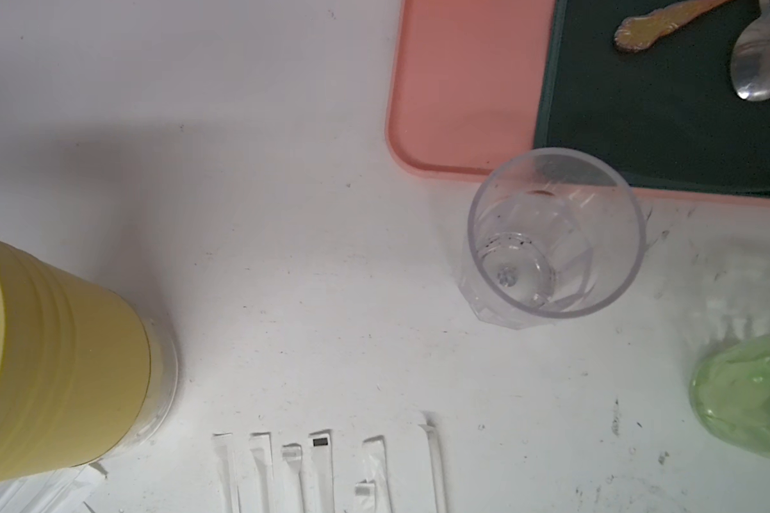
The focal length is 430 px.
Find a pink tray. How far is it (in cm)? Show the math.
Location: (464, 70)
Edges: (398, 43), (545, 64)
Apparent size = √((545 − 398)² + (64 − 43)²) = 148 px
Real size ≈ 11.2 cm
Distance = focal length × real size / apparent size = 430 × 11.2 / 148 = 32.5 cm
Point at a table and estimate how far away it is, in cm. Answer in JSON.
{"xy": [288, 335], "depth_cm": 31.5}
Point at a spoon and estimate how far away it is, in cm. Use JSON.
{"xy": [762, 65], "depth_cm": 29.4}
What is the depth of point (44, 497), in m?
0.315
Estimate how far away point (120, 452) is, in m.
0.315
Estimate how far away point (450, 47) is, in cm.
33.7
